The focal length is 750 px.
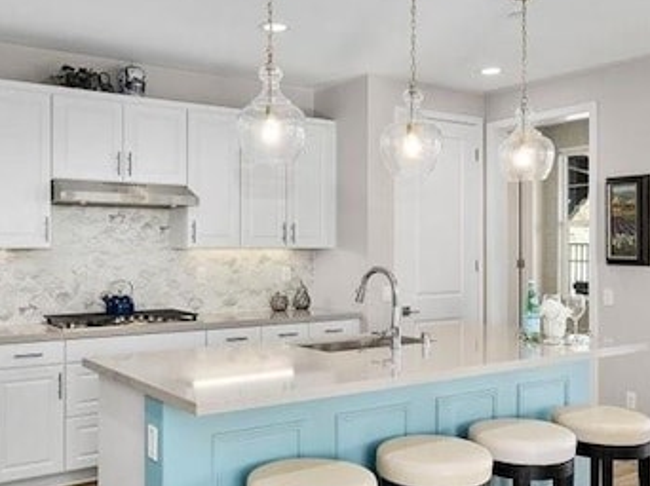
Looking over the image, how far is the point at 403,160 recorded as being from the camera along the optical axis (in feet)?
12.3

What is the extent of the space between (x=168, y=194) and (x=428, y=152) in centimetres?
207

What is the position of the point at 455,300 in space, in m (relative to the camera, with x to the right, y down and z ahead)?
(1.07, 0.48, 6.13)

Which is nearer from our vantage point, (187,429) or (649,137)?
(187,429)

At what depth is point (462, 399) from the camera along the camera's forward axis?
11.0 feet

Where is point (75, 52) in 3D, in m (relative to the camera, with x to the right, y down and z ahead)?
(-1.63, -1.24, 5.15)

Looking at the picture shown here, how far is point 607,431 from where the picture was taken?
10.5ft

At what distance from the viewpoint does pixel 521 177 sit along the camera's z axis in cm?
401

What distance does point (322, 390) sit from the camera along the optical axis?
2.48 metres

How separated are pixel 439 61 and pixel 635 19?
1.37 metres

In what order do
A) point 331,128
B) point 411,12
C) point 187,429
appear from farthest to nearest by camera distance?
point 331,128, point 411,12, point 187,429

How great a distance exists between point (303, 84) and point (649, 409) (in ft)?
11.6

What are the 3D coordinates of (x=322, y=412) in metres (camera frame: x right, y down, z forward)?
(-0.01, 0.67, 2.92)

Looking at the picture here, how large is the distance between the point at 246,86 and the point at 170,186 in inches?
44.9

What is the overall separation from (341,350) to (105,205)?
7.88ft

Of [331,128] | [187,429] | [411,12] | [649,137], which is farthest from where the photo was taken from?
[331,128]

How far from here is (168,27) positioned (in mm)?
4581

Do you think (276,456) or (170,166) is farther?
(170,166)

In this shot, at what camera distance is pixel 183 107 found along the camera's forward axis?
5.29 metres

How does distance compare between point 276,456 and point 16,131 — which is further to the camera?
point 16,131

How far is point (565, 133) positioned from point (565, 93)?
2.01m

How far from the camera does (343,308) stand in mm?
5844

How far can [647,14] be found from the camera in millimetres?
4239
